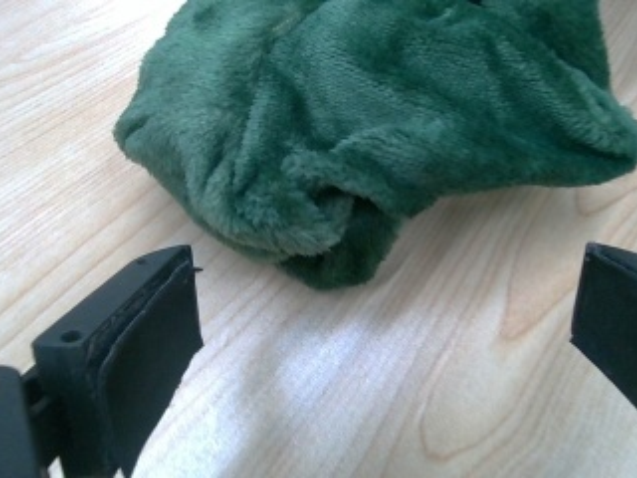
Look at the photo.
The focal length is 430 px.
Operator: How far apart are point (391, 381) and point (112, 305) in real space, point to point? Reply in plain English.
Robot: I'd say 88mm.
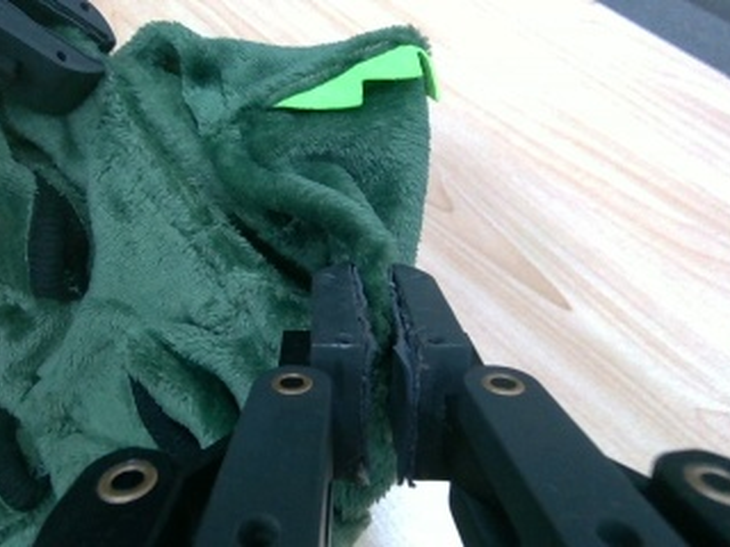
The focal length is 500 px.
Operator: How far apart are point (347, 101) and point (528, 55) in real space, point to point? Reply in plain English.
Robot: I'd say 234mm.
